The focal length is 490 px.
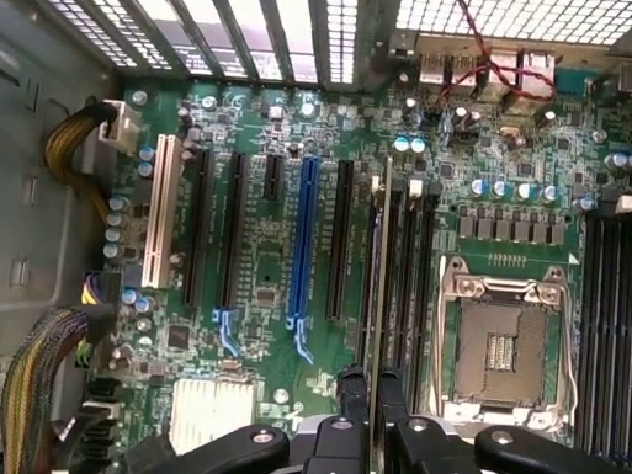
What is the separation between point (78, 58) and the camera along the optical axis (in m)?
0.26

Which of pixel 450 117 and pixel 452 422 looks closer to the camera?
pixel 452 422

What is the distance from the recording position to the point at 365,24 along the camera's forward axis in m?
0.21

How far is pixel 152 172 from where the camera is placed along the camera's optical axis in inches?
10.99

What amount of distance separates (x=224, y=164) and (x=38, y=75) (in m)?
0.10

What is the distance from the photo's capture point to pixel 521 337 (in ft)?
0.87

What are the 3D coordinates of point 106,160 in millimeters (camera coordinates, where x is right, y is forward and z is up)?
(-121, 285, 44)

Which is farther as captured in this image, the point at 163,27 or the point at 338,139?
the point at 338,139

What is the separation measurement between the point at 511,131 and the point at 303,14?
0.457 feet

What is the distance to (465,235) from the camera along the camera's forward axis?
269 millimetres

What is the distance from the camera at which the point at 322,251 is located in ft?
0.91

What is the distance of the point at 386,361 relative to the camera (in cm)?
26.7

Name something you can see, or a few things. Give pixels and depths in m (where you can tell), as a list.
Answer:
- ram (375, 269)
- open socket (505, 349): 0.265 m

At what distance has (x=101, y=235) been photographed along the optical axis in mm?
287

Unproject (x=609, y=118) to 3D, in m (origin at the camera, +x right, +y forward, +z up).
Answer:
(0.171, 0.278, 0.069)

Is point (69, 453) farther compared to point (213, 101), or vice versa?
point (213, 101)

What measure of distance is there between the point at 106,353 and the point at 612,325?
0.28 m

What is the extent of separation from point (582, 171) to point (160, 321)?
25.7 centimetres
